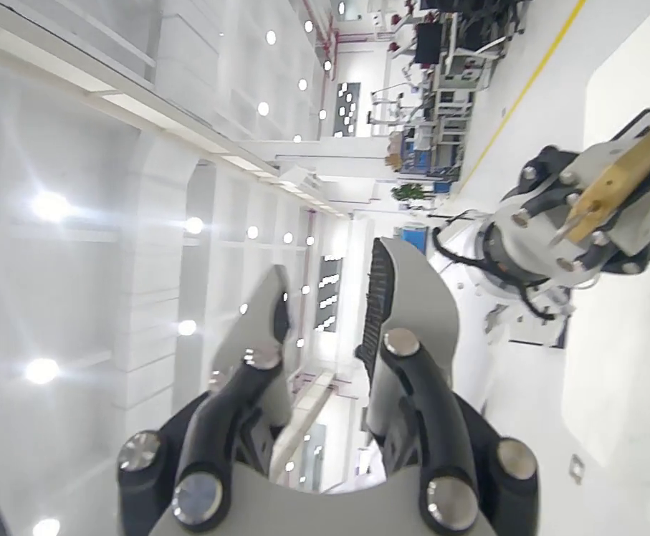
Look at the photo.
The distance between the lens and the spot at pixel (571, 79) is 225 centimetres.
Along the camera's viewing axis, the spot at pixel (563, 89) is 237 centimetres out.
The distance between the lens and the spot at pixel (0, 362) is 262 centimetres.
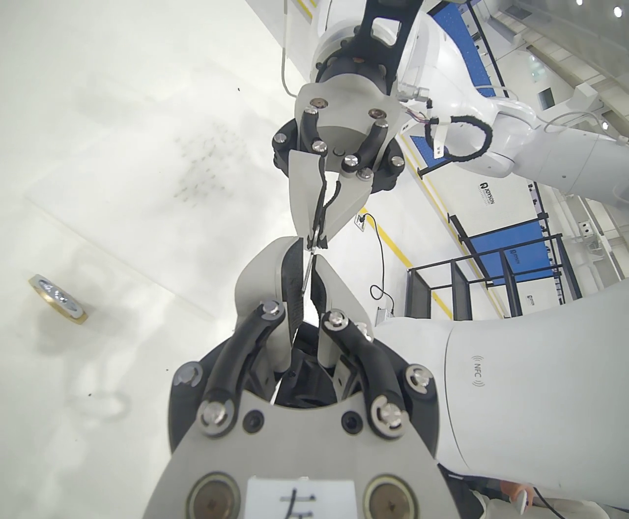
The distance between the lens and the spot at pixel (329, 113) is 15 centimetres.
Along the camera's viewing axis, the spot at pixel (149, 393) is 20 centimetres out.
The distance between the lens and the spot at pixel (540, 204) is 292 centimetres.
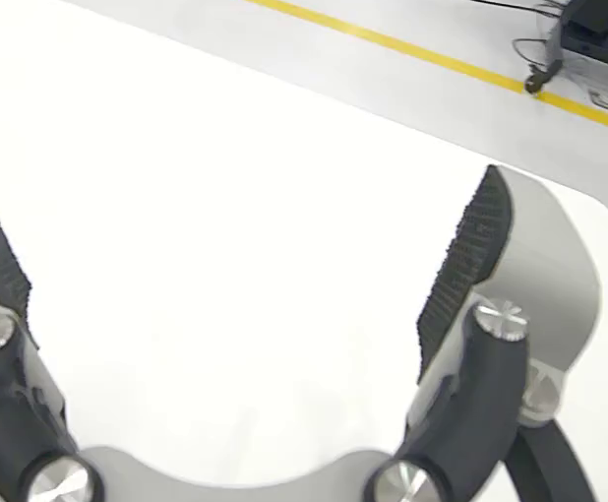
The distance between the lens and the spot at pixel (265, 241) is 33 centimetres.
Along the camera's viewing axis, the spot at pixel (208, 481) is 25 centimetres out.
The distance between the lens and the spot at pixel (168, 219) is 32 centimetres.
